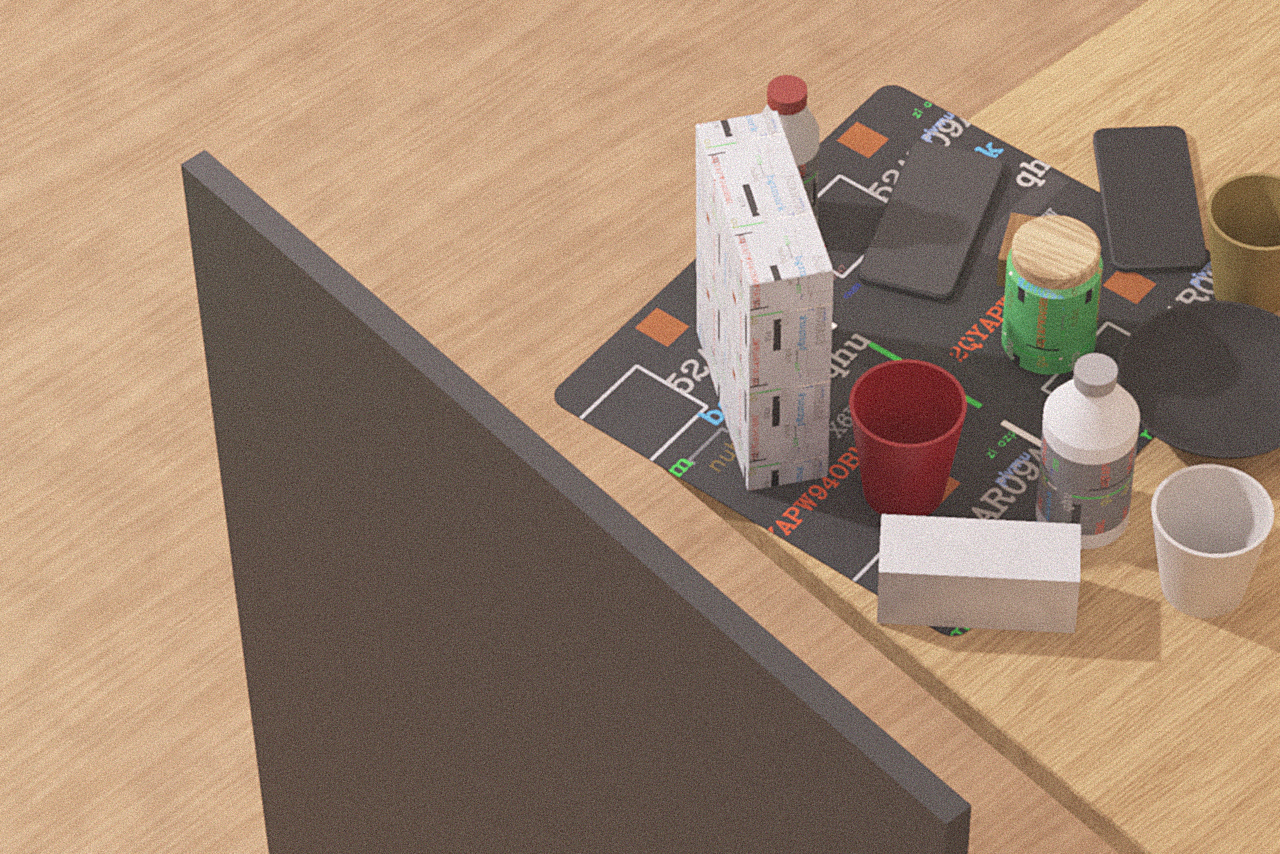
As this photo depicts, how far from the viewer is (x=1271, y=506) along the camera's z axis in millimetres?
3144

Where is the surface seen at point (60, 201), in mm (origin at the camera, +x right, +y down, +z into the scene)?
(-573, -223, 4435)

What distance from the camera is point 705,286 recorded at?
3.293 meters

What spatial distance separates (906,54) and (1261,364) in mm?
1284

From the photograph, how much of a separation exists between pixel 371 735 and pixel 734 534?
103.0cm

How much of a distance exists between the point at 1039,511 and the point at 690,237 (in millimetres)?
1208

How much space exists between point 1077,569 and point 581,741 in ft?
1.464

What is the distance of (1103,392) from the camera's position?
3128 millimetres

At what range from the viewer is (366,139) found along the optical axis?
448.6cm

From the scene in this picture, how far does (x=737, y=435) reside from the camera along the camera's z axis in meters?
3.268

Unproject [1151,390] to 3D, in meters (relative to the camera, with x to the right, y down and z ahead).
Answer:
(0.378, -0.027, 3.315)

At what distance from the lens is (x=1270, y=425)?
3.296 m

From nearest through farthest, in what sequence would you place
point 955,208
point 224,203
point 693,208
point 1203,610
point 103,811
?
point 224,203, point 1203,610, point 955,208, point 103,811, point 693,208

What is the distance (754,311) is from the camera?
3.122 metres

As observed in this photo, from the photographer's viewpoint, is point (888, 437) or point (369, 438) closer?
point (369, 438)

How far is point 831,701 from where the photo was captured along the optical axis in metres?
2.593

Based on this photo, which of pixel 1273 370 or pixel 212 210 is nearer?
pixel 212 210
